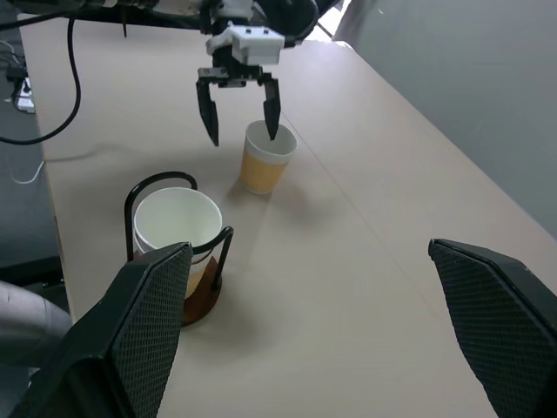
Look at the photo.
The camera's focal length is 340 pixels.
### Is point <338, 252> at less than 20 cm from the camera? Yes or no?
No

### Is point <127, 392> at less than 12 cm from the camera? Yes or no?
Yes

### Is point <160, 148> at less than 95 cm from the camera? Yes or no?
Yes

### Is point <277, 220> at less than 100 cm from the camera? Yes or no?
Yes

### Is point <382, 151> at less than 30 cm from the camera? Yes or no?
No

### Is point <160, 306> at less than 10 cm from the camera? Yes or no?
Yes

### Next, the distance between point <338, 252> and point <160, 306>.
39.7 cm

### what is distance of point <271, 232> to the camera
44.5 cm

